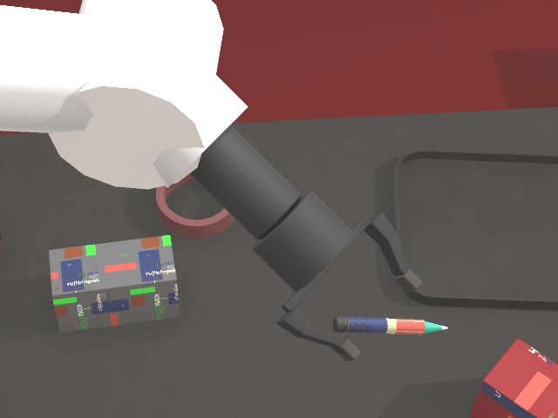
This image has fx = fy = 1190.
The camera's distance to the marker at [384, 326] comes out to 0.9 m.
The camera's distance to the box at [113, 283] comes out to 1.2 m.
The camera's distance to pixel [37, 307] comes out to 1.3 m.
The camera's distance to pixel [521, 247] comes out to 1.4 m.
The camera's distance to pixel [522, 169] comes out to 1.4 m.
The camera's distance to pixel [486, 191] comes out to 1.4 m.
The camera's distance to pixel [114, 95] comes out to 0.8 m.
